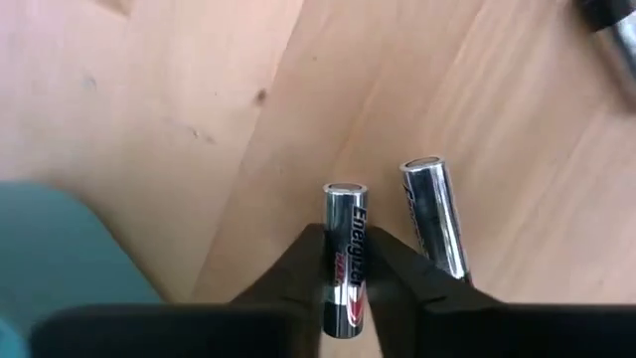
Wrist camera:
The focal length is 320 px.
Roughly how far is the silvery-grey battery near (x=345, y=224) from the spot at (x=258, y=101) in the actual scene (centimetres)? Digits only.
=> 4.4
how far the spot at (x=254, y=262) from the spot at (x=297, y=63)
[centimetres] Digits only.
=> 6.5
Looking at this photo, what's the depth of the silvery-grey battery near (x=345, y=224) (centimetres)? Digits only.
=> 9.2
